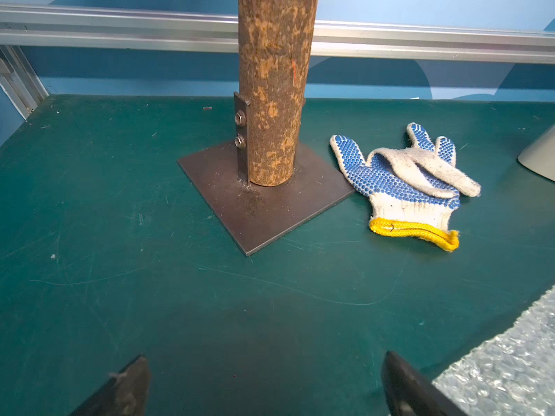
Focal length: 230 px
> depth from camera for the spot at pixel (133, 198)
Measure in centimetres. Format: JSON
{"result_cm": 21.2}
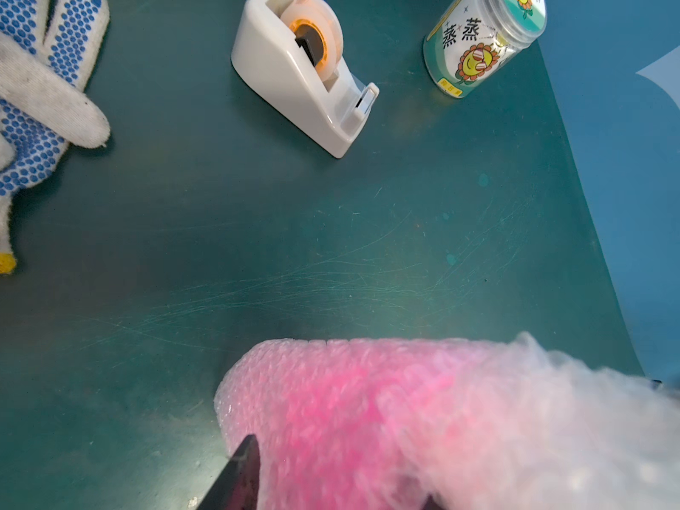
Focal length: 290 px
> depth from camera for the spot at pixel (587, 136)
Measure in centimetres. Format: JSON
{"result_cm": 44.1}
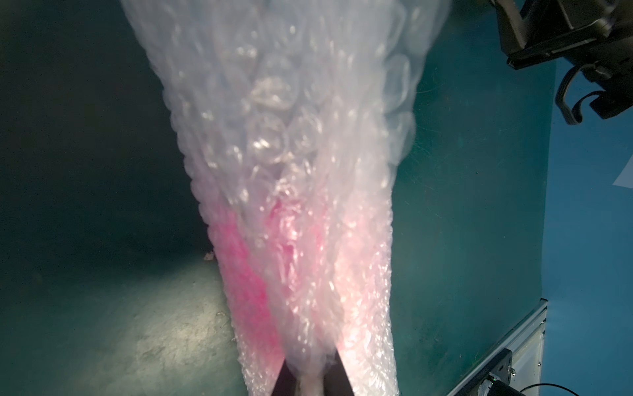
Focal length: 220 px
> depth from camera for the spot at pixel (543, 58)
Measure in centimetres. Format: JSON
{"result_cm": 18.9}
